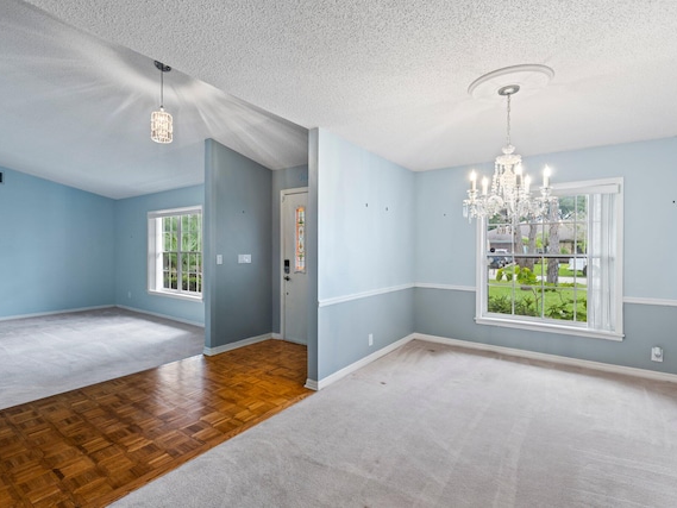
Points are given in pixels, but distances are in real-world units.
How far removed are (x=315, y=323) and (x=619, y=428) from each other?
245cm

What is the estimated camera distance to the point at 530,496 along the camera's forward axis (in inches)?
71.8

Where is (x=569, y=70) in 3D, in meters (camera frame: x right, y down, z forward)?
(1.49, -1.19, 2.21)

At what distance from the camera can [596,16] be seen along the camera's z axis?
66.4 inches

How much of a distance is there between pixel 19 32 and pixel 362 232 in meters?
3.36

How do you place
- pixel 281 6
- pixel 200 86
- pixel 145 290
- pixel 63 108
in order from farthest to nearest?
pixel 145 290 > pixel 63 108 > pixel 200 86 > pixel 281 6

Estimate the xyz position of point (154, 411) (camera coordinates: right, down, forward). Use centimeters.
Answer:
(-154, 130, 274)

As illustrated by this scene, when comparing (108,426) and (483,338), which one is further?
(483,338)

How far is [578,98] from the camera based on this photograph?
262cm

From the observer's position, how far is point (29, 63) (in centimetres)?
295

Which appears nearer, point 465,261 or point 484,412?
point 484,412

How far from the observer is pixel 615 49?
77.5 inches

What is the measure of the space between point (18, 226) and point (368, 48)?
7.70 metres

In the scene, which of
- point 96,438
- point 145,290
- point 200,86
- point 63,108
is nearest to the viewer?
point 96,438

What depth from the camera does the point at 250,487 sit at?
186 cm

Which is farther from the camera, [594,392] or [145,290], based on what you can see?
[145,290]

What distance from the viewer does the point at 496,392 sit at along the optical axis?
3.11 m

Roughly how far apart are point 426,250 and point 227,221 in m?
2.78

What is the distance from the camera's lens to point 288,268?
4.88 m

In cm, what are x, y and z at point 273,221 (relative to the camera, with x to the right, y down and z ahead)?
(-101, -49, 508)

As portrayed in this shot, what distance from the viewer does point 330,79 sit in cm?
231

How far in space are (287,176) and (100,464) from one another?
384cm

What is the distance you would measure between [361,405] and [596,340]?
9.16ft
